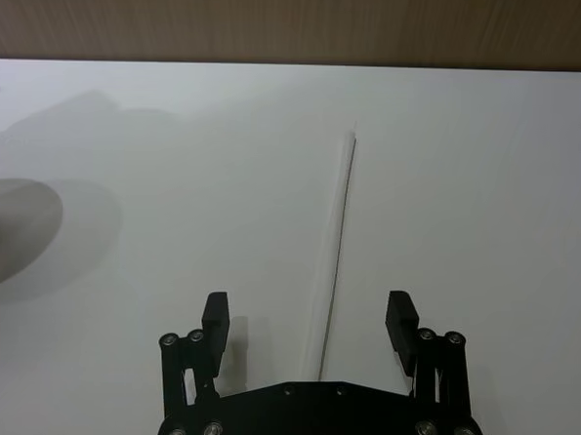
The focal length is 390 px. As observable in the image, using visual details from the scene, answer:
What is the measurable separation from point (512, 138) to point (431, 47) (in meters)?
0.121

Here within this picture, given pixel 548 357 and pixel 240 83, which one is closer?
pixel 548 357

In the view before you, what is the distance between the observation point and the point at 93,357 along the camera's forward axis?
175 millimetres

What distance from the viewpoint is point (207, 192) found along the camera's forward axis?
25.4cm

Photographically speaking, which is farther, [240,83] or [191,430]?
[240,83]

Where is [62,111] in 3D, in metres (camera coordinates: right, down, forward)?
(-0.194, -0.090, 0.321)

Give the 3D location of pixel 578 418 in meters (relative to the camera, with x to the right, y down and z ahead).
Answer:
(0.122, 0.086, 0.162)

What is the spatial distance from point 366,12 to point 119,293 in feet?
1.004

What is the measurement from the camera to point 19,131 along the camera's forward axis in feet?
0.987

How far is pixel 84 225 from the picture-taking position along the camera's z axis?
23.1 cm

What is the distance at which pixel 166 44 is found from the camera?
36.6cm

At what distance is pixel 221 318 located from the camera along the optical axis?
156mm

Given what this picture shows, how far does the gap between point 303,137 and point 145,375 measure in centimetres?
20.3

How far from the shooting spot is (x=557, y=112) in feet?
1.087

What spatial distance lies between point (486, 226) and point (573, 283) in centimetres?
5.3

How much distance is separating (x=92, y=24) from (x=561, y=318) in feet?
1.398

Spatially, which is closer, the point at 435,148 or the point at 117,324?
the point at 117,324

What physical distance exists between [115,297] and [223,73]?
248 mm

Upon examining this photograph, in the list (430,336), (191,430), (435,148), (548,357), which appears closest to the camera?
(191,430)

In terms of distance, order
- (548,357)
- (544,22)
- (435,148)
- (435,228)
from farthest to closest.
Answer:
(544,22)
(435,148)
(435,228)
(548,357)

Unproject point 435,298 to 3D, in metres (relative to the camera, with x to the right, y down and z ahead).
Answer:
(0.076, 0.043, 0.201)

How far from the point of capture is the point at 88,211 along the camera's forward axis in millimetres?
240

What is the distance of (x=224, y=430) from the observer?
0.104 meters
